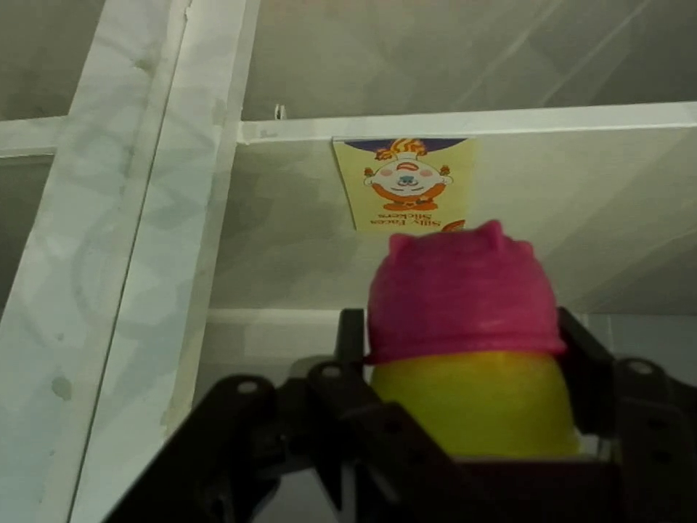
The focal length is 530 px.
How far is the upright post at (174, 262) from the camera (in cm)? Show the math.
Real size ≈ 5.1 cm
Edge pixels: (132, 253), (213, 271)
Size in the image = √((213 - 132)² + (271 - 253)²) = 83 px
Depth = focal length × real size / size in the image = 530 × 5.1 / 83 = 32.6 cm
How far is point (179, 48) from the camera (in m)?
0.40
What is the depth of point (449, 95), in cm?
71.5
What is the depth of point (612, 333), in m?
0.70
